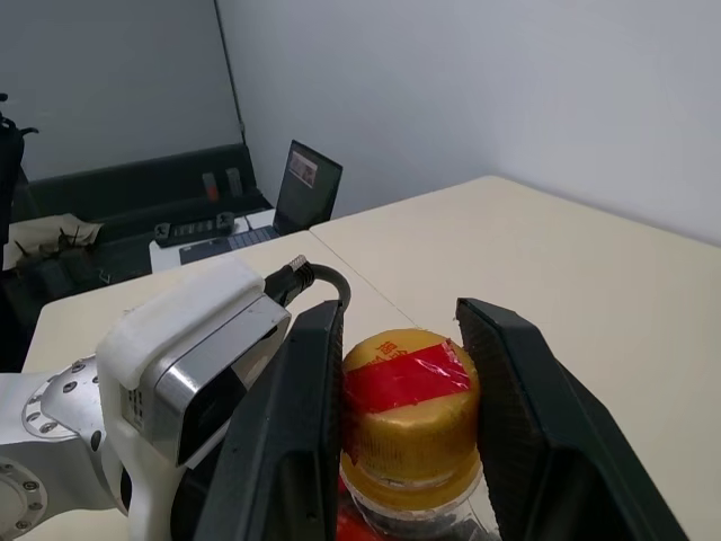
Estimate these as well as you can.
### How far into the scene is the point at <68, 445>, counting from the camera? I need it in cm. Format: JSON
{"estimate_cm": 16.6}

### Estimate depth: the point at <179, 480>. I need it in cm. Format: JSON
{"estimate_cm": 12.6}

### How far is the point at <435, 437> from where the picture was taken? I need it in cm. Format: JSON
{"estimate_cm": 7.4}

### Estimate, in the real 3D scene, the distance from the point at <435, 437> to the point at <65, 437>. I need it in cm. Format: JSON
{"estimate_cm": 15.8}

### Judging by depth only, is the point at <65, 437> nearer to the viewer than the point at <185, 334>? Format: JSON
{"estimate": false}

